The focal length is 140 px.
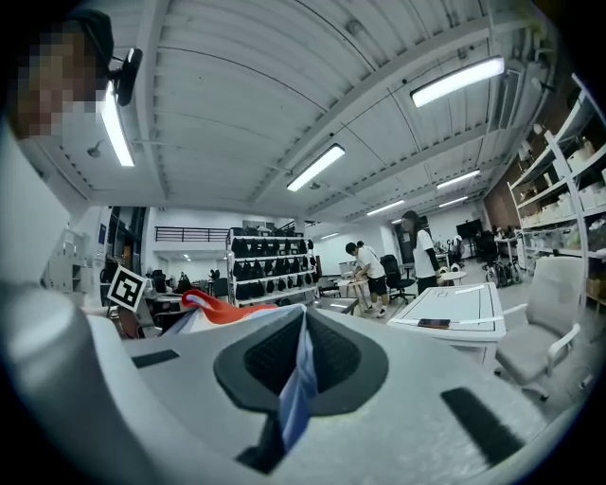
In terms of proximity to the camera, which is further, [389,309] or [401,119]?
[389,309]

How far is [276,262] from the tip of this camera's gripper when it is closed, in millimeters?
2985

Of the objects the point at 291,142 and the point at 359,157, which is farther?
the point at 359,157

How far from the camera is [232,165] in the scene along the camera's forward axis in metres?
2.093

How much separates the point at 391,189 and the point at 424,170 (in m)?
1.079

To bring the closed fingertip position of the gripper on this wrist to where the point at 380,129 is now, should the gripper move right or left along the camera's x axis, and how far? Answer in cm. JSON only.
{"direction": "right", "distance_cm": 113.0}

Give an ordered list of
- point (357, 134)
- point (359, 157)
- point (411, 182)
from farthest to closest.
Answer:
point (411, 182) → point (359, 157) → point (357, 134)

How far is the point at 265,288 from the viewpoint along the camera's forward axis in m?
2.693

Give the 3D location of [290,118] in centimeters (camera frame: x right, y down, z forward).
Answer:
(-17.9, -147.8, 146.2)

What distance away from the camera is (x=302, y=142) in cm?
176.3

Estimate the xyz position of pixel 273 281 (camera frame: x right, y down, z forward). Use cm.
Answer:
(-64.9, 90.9, 282.6)

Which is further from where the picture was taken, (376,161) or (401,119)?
(376,161)

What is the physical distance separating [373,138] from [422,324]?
2.461 metres

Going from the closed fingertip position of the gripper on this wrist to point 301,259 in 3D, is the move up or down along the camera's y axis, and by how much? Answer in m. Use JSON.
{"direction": "down", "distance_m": 0.465}

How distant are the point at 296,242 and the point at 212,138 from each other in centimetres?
268.4

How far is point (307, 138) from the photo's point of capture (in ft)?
5.552

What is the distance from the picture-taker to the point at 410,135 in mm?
1730

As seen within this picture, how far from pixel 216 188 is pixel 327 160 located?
2.319 m

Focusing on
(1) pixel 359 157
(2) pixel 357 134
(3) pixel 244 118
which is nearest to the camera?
(3) pixel 244 118

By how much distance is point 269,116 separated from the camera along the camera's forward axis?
4.566ft

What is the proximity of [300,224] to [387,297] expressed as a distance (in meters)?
2.940

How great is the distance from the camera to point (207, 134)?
1.404 meters

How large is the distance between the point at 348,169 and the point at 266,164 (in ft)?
5.312

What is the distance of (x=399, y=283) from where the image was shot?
2851 millimetres

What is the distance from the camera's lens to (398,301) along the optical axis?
277.6 cm

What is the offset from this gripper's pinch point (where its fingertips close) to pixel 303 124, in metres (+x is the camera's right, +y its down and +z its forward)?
(-0.009, -1.532, 1.466)

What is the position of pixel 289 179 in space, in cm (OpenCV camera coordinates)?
(-31.5, -119.5, 278.6)
